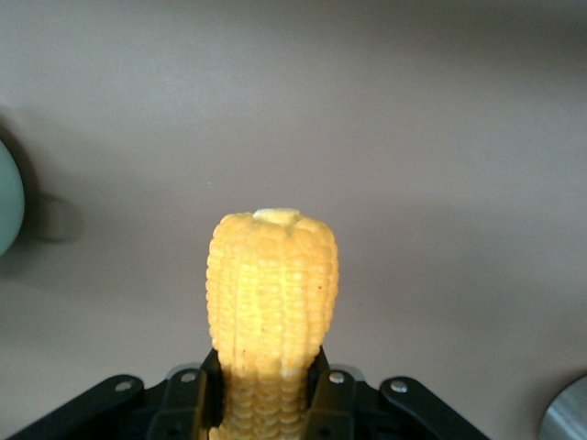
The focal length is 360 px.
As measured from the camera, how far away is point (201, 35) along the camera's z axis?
17.77 inches

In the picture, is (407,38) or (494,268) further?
(494,268)

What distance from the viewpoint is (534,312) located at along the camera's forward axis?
49.6cm

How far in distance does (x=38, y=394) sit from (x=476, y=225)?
0.759m

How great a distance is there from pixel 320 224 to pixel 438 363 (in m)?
0.497

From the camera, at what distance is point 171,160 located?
19.37 inches

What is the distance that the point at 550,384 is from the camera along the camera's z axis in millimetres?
518

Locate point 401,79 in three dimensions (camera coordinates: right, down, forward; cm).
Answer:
(13.2, -17.8, 44.2)

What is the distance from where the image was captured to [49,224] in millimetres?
531

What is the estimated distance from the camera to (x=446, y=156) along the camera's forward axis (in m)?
0.458

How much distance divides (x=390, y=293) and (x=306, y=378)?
0.410m

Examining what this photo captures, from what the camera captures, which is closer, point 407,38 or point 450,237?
point 407,38

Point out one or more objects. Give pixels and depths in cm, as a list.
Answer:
- corn (272,293): 11.3 cm

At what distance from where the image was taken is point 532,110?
1.433 feet

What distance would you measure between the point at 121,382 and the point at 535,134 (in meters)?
0.513

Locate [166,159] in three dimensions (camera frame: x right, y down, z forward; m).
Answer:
(-0.180, -0.087, 0.492)

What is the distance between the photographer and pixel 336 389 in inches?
4.36

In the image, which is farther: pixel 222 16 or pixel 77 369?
pixel 77 369
